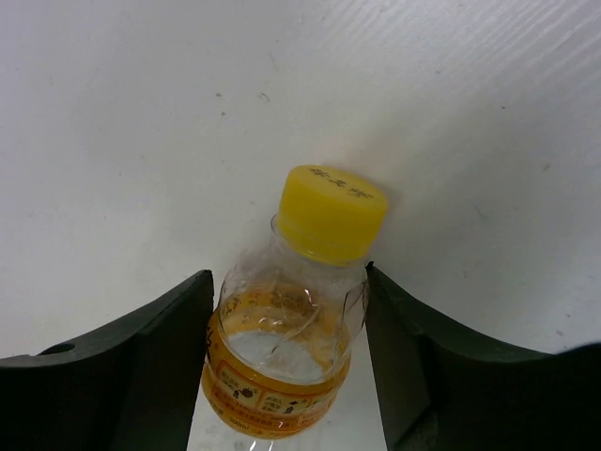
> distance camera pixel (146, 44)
about 138 millimeters
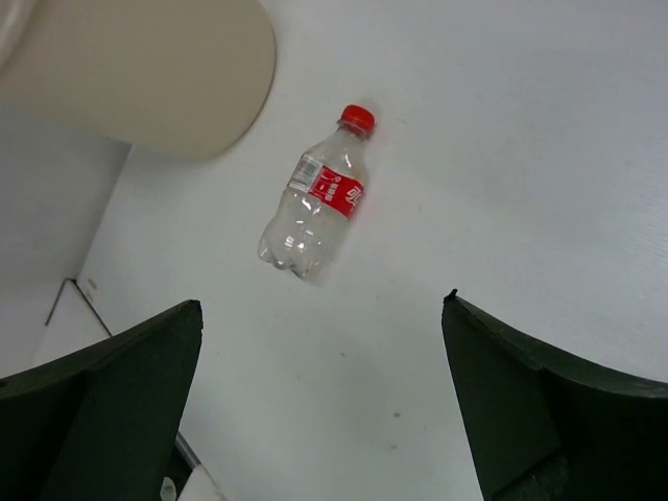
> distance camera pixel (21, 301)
about 629 millimeters
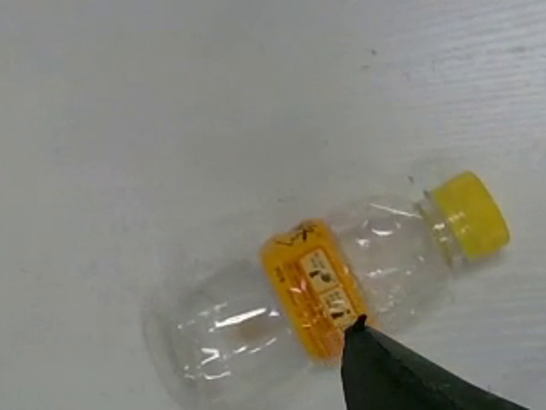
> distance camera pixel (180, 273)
about 346 millimeters
